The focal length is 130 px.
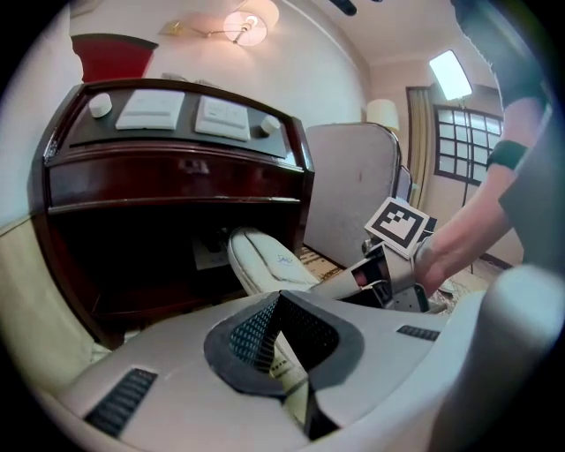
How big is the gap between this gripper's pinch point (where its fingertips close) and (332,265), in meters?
0.574

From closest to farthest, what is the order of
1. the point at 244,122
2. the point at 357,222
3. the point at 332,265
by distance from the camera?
the point at 244,122 → the point at 357,222 → the point at 332,265

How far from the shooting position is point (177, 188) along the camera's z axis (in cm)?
14.8

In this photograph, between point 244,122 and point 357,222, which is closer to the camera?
point 244,122

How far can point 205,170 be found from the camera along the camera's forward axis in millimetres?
164

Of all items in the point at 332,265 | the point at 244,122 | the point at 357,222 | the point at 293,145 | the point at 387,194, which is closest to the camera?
the point at 244,122

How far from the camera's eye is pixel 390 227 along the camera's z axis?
138mm

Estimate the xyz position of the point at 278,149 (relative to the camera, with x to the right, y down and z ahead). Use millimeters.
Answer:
(-4, -144, 243)

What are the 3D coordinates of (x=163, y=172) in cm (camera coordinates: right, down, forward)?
(-14.8, -6.5, 13.2)

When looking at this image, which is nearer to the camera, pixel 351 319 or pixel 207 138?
pixel 351 319

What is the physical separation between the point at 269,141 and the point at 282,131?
0.061 meters

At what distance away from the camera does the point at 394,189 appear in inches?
15.09

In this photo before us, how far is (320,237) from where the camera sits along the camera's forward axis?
677 mm

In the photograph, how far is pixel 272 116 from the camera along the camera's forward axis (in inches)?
8.42

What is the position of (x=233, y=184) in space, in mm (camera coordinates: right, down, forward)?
(-72, -59, 194)

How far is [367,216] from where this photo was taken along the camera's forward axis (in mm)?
466

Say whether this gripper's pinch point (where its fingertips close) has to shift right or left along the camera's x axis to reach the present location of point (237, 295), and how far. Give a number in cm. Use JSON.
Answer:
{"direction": "left", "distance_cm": 9.7}

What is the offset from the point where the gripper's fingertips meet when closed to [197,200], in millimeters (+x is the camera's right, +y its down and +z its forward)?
(-124, -85, 57)

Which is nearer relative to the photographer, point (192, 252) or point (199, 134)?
point (199, 134)

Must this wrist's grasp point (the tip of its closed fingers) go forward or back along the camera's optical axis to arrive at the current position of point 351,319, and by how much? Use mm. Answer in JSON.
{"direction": "back", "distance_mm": 54}

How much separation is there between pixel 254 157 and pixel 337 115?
140.4 centimetres

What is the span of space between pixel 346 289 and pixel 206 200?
0.724 feet

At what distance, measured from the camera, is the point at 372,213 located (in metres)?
0.451

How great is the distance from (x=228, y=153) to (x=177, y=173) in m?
0.076

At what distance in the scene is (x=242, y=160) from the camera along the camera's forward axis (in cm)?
19.1

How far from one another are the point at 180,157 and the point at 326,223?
24.40 inches

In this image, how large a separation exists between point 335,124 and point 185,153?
671mm
